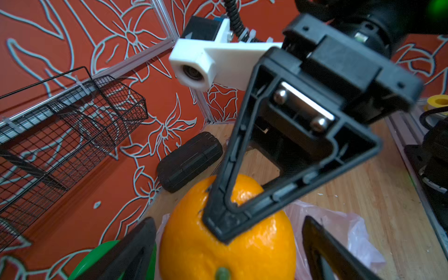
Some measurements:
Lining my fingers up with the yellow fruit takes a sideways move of 1.5 centimeters right.
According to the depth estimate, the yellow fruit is 7.3 centimeters from the camera.
